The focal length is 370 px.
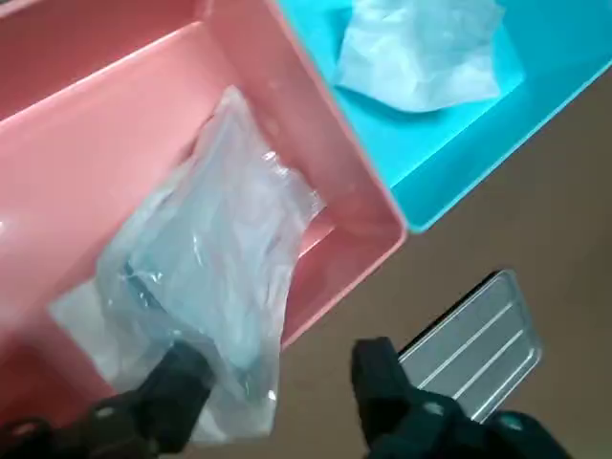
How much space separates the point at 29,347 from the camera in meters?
0.272

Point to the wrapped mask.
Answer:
[210, 259]

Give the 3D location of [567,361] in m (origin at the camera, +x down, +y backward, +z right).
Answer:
(0.181, -0.515, 0.363)

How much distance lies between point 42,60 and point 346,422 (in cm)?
40.0

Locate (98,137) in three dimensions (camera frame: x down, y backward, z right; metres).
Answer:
(-0.074, -0.283, -0.163)

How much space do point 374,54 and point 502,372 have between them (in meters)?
0.406

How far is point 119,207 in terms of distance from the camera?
0.955 ft

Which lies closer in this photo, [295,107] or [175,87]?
[295,107]

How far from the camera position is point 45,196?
10.69 inches

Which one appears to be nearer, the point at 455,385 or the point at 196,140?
the point at 196,140

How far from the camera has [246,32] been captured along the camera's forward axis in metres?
0.265

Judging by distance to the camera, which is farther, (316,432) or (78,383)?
(316,432)

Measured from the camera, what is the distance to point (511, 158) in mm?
458

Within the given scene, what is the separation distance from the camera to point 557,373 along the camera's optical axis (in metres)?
0.508

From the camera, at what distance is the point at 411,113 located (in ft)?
1.295

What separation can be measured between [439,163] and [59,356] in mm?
378

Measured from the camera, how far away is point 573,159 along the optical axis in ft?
1.650

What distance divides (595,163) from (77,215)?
2.092 ft
